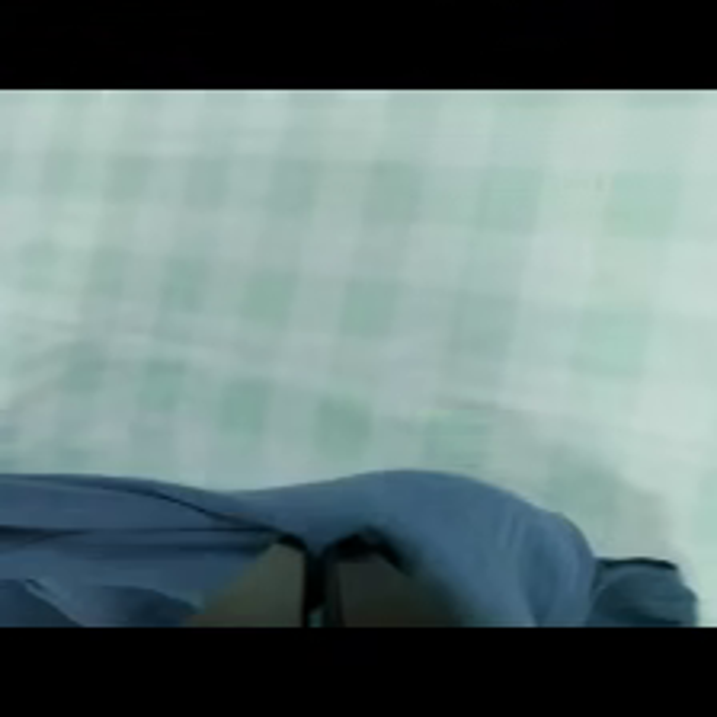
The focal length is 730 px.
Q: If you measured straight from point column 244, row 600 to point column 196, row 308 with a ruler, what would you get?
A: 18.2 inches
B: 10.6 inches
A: B
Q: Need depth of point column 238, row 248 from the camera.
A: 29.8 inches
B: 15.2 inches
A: B
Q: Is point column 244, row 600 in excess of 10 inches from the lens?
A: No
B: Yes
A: A
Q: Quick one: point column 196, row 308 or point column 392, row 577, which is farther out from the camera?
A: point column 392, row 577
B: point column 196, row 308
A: B
